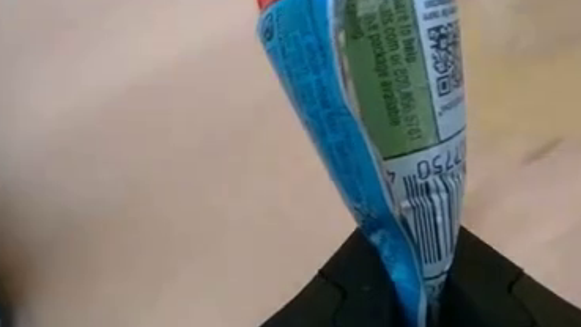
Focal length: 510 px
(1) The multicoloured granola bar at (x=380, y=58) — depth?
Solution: approximately 2.6 in
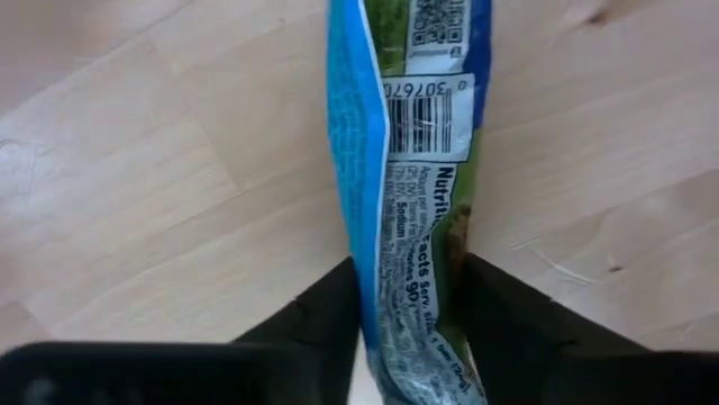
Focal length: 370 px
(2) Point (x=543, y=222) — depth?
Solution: approximately 4.2 in
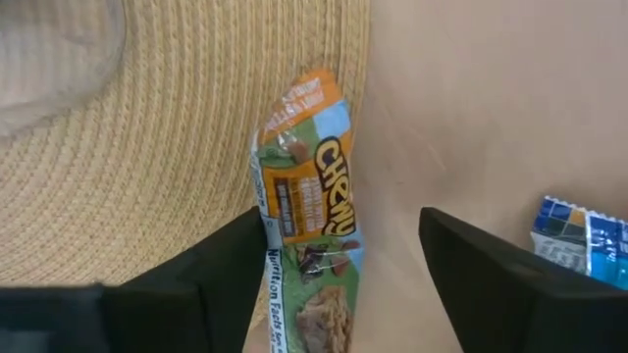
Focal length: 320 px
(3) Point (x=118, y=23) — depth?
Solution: approximately 3.9 in
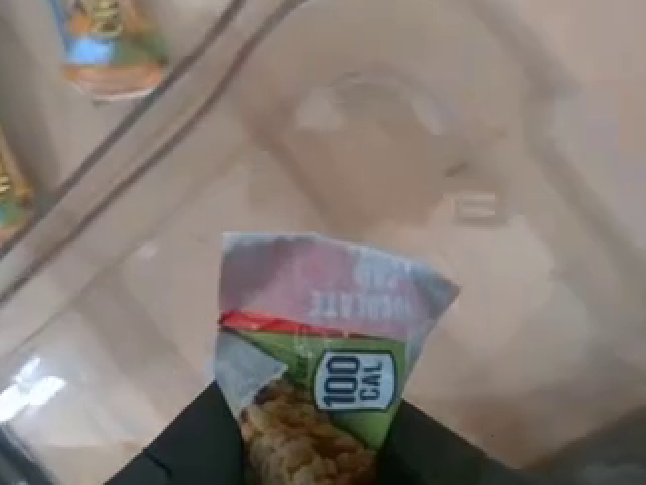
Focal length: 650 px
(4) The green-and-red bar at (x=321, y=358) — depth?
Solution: approximately 3.0 in
